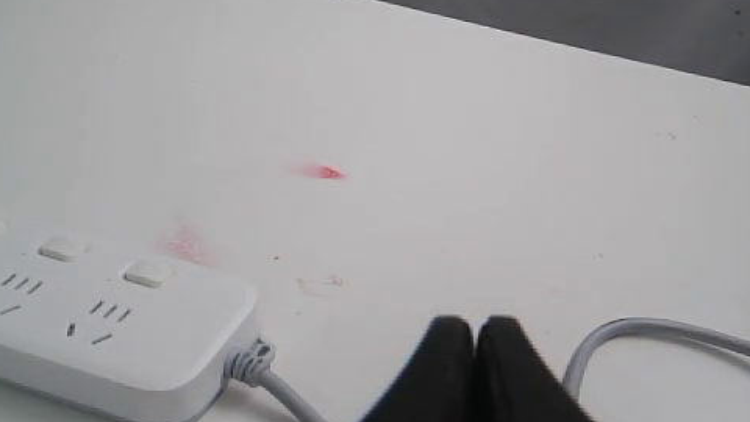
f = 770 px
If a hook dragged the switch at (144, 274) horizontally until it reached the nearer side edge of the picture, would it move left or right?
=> Left.
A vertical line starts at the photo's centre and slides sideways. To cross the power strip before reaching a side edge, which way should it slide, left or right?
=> Left.
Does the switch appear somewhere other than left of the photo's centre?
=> No.
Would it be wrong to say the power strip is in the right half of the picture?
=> Yes.
